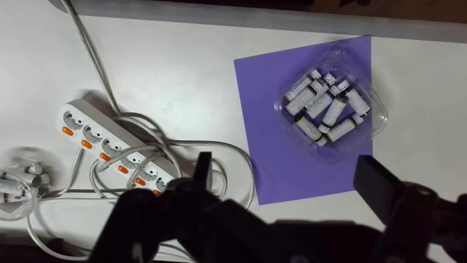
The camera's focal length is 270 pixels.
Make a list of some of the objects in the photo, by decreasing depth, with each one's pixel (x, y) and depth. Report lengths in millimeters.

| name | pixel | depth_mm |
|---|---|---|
| purple paper sheet | [285, 171] | 587 |
| white cable | [92, 172] | 585 |
| white cable | [77, 162] | 582 |
| white cable | [245, 156] | 574 |
| small white vial | [307, 126] | 534 |
| white cable | [134, 175] | 533 |
| small white vial | [349, 124] | 526 |
| white power strip | [78, 121] | 518 |
| small white vial | [319, 105] | 517 |
| small white vial | [356, 102] | 512 |
| small white vial | [312, 92] | 511 |
| small white vial | [329, 79] | 507 |
| clear plastic container | [338, 61] | 507 |
| small white vial | [315, 75] | 505 |
| small white vial | [339, 102] | 504 |
| white cable | [81, 30] | 495 |
| white cable | [124, 153] | 495 |

